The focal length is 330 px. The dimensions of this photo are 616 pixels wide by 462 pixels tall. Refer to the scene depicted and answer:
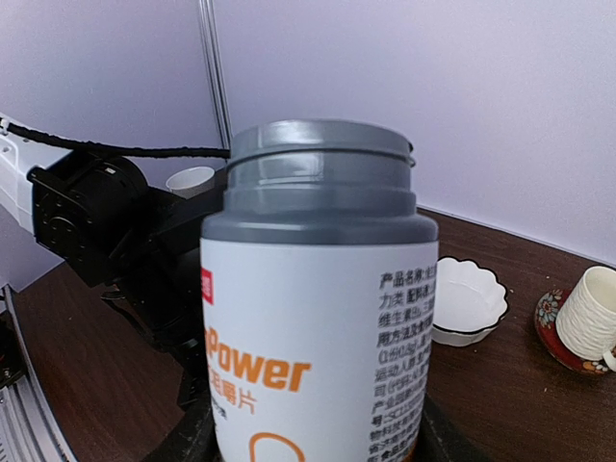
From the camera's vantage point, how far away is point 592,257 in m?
0.47

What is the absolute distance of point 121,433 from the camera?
283 mm

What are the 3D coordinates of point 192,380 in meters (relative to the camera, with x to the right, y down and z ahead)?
(-0.099, 0.126, 0.239)

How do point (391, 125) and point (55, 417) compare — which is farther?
point (391, 125)

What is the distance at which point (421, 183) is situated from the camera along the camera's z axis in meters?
0.65

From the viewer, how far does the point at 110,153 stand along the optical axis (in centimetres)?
20.4

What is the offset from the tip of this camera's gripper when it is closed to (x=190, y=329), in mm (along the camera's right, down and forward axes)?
(-93, 20, 131)

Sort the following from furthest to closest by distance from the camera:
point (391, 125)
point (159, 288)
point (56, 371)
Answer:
1. point (391, 125)
2. point (56, 371)
3. point (159, 288)

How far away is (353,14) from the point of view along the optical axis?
0.56 metres

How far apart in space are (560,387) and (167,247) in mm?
440

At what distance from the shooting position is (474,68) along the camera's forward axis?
478mm

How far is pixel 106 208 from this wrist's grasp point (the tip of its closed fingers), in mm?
168

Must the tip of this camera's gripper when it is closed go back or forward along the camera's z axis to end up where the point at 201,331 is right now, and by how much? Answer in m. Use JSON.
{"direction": "forward", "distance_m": 0.137}

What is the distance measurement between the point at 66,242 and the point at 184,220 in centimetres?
8.3

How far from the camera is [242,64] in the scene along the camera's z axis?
78.4 centimetres

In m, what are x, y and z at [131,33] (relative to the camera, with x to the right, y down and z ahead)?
(-0.436, -0.471, 0.605)

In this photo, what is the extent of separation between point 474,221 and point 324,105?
1.335ft

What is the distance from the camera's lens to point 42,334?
0.40m

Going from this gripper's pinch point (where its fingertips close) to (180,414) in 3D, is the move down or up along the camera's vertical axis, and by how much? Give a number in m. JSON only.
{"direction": "down", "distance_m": 0.157}

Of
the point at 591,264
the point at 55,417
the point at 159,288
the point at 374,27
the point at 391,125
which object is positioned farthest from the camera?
the point at 391,125

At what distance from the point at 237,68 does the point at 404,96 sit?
47.7cm

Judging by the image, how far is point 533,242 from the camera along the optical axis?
51.6 centimetres

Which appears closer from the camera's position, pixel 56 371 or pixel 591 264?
pixel 56 371

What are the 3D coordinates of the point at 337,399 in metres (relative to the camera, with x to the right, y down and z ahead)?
(0.004, 0.029, 0.051)

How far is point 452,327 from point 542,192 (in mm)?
333

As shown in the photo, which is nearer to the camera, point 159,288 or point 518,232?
point 159,288

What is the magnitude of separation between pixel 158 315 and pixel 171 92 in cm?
74.4
